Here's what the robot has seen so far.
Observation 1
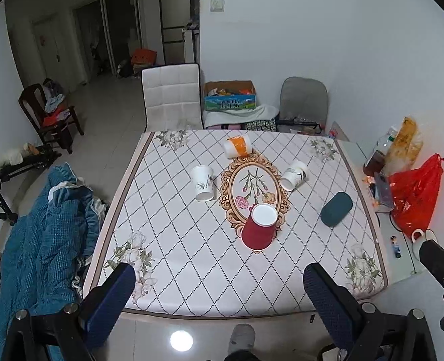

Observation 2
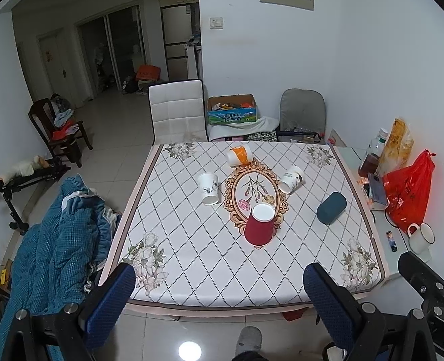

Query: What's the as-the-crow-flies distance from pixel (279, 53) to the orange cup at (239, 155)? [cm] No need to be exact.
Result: It comes to 104 cm.
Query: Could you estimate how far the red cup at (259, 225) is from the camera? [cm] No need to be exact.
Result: Looks like 51 cm.
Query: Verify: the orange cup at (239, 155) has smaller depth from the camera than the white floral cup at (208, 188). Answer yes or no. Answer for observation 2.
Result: no
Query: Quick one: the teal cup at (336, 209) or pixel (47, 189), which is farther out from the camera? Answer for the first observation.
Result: Pixel (47, 189) is deeper.
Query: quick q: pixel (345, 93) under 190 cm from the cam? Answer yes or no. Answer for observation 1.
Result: yes
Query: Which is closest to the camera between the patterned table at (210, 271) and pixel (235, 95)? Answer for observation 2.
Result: The patterned table at (210, 271).
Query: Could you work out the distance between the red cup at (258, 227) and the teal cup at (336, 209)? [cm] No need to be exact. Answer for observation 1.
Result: Best guess: 27 cm.
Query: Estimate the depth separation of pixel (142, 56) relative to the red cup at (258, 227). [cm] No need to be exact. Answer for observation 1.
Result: 280 cm.
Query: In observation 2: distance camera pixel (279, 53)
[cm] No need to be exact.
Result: Roughly 126 cm from the viewpoint.
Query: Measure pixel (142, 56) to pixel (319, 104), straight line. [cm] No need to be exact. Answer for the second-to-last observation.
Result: The distance is about 342 cm.
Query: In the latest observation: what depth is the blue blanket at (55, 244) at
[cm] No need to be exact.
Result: About 85 cm from the camera.
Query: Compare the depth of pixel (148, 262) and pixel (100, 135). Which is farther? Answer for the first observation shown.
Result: My answer is pixel (100, 135).
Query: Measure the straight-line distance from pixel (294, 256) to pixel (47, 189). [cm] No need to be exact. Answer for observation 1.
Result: About 126 cm, straight-line.
